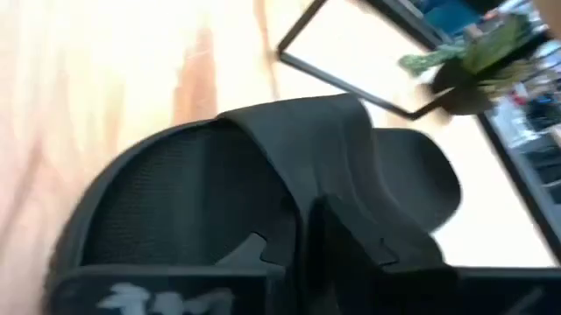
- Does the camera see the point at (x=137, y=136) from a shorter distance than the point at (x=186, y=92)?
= yes
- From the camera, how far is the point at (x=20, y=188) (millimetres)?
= 87
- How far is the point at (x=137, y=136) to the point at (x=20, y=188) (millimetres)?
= 41
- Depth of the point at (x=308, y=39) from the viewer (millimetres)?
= 240
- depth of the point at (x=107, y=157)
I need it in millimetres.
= 106
